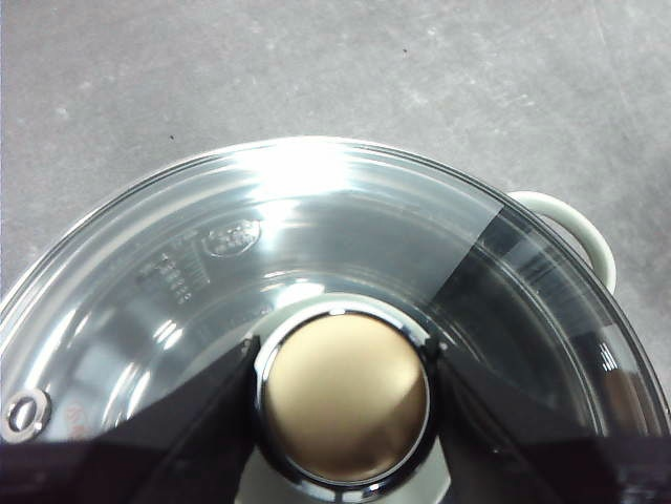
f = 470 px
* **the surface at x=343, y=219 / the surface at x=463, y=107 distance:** 10.1 inches
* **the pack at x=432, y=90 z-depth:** no pack in view
